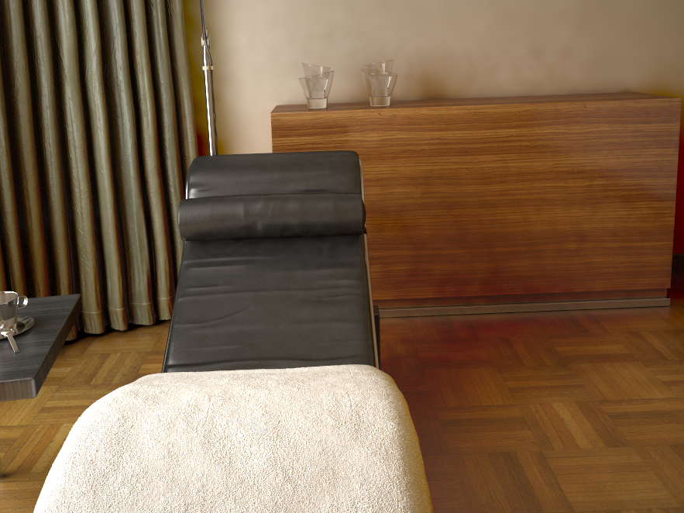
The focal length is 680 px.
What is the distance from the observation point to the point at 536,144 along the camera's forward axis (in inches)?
109

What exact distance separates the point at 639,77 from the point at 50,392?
2.83 meters

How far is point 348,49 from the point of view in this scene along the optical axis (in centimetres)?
307

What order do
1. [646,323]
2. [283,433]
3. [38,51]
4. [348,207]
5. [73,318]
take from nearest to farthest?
1. [283,433]
2. [73,318]
3. [348,207]
4. [38,51]
5. [646,323]

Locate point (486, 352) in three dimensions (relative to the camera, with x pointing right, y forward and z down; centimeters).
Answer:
(54, 263, 36)

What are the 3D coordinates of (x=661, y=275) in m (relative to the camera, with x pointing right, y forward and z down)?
(1.36, 2.96, 0.08)

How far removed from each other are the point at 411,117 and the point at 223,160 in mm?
862

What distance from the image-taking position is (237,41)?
3.04 metres

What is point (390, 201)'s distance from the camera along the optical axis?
9.29ft

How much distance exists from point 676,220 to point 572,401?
1.53 metres

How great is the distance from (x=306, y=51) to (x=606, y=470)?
209 centimetres

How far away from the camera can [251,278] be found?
2.05m

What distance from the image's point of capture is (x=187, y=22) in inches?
119

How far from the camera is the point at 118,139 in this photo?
9.01 ft

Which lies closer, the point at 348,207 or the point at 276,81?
the point at 348,207

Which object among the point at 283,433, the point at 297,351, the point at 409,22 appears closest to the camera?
the point at 283,433

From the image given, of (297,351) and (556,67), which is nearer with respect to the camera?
(297,351)

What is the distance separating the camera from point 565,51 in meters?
3.10

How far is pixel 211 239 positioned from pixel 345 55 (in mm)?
1374

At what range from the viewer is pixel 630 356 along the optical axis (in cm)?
257

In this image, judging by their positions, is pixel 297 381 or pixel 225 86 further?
pixel 225 86

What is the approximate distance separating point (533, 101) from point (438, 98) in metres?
0.50

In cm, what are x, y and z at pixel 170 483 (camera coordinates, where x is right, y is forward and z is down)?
(-27, 112, 35)
